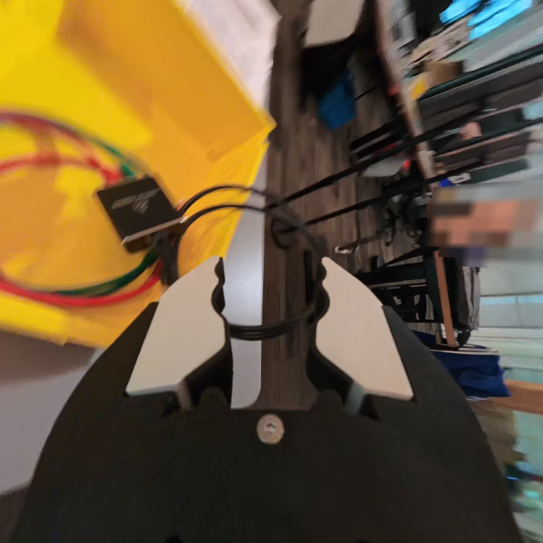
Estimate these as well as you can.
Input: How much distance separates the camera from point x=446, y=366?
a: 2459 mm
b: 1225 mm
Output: b
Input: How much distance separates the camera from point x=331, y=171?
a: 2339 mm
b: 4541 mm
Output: a
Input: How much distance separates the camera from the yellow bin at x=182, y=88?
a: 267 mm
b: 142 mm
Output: a
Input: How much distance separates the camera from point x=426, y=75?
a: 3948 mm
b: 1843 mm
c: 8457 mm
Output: b
